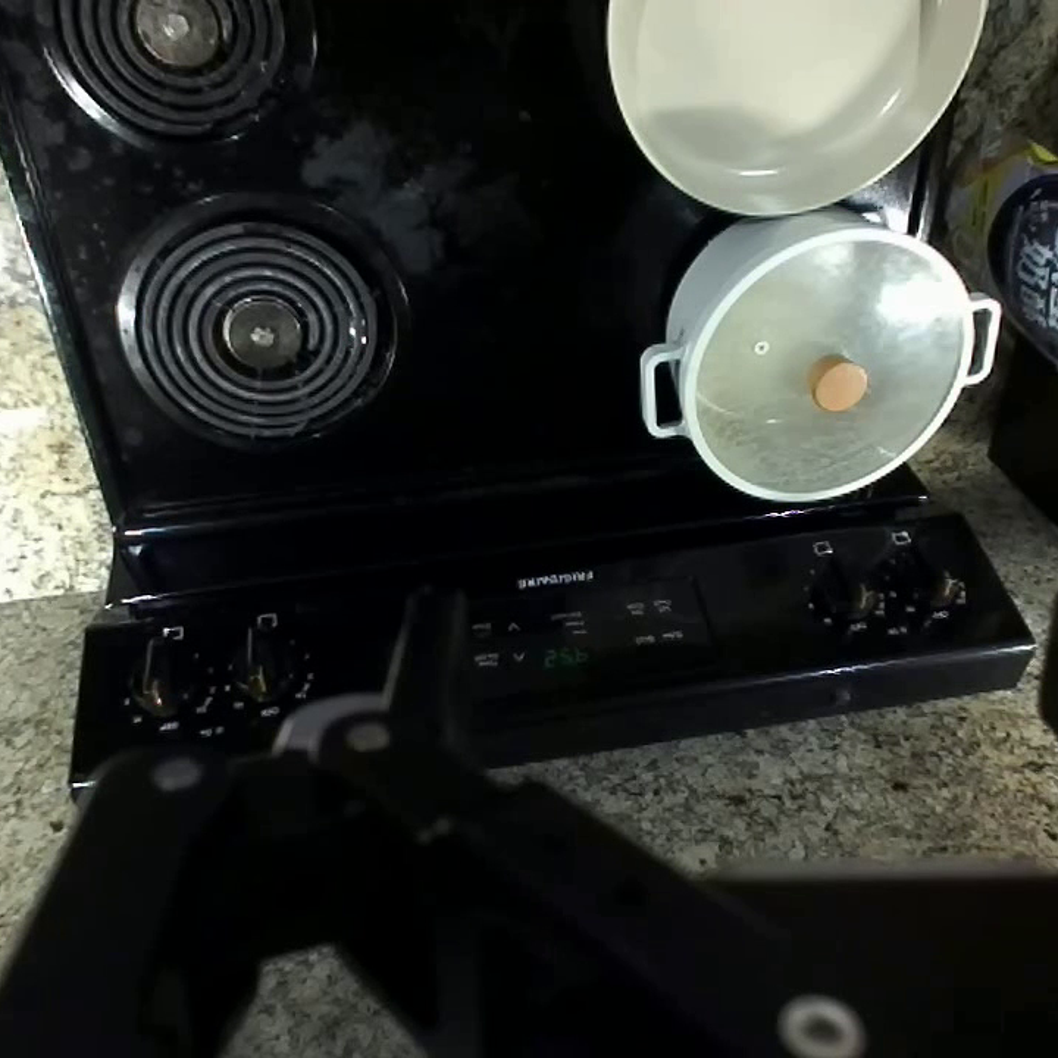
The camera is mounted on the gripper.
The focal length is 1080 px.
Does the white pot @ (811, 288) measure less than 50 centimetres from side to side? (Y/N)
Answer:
Y
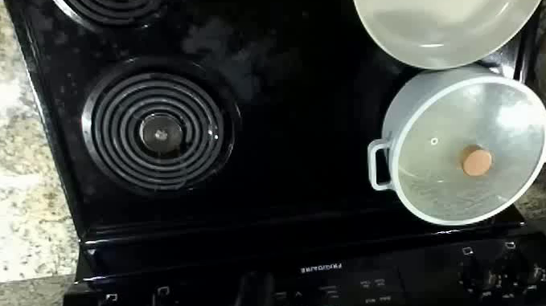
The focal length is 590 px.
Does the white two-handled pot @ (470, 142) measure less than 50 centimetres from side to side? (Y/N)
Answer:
Y
